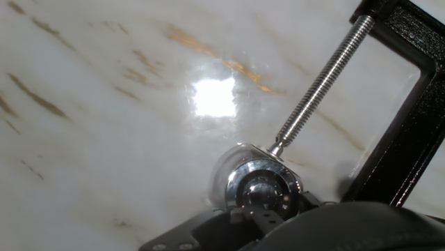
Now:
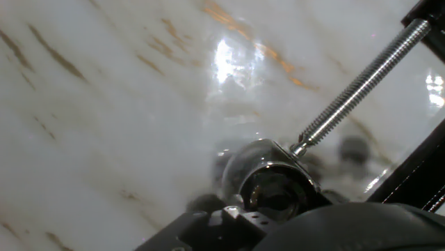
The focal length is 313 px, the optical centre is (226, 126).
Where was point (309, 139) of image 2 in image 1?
[284, 137]
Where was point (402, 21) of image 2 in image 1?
[350, 20]
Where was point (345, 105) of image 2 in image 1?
[310, 102]
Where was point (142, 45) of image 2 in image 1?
[118, 77]
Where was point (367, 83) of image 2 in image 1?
[327, 78]
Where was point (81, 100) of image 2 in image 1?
[65, 137]
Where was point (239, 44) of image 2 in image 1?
[207, 62]
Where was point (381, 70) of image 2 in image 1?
[337, 65]
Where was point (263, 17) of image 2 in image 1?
[225, 35]
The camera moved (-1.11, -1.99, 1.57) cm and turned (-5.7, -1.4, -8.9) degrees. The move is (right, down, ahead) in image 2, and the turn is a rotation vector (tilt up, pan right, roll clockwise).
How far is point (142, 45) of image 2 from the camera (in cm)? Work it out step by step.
Same point in image 1: (118, 77)
Lens distortion: small
With the camera's turn undone = (118, 77) rotated by (5.7, 1.4, 8.9) degrees = (135, 29)
Disparity in y = 29 - 45 = -16 px
Pixels from centre = 29 - 126 = -97 px
Depth = (focal length * move down - pixels from centre * move ahead) / disparity = (313 * (-1.99) - (-97) * 1.57) / (-16) = (-622.87 - (-152.29)) / (-16) = -470.58 / (-16) = 29.4 cm
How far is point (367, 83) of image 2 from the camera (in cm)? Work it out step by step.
Same point in image 1: (327, 78)
Lens distortion: small
With the camera's turn undone = (327, 78) rotated by (5.7, 1.4, 8.9) degrees = (346, 63)
Disparity in x = 346 - 367 = -21 px
Pixels from centre = 346 - 226 = 120 px
Depth = (focal length * move right - pixels from centre * move ahead) / disparity = (313 * (-1.11) - 120 * 1.57) / (-21) = (-347.43 - 188.4) / (-21) = -535.83 / (-21) = 25.5 cm
